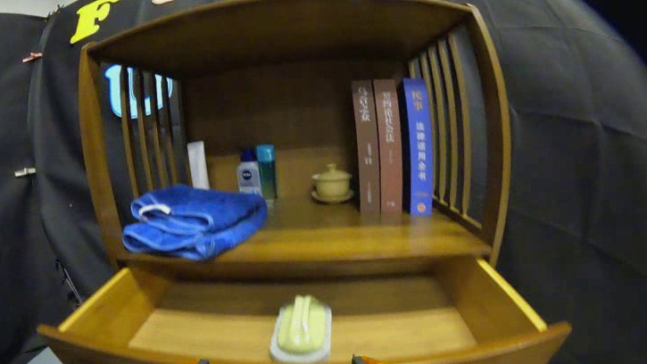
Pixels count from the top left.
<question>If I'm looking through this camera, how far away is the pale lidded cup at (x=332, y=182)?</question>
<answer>~57.1 cm</answer>
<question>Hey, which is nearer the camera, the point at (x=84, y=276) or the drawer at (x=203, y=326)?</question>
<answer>the drawer at (x=203, y=326)</answer>
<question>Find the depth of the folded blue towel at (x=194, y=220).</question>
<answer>~36.6 cm</answer>
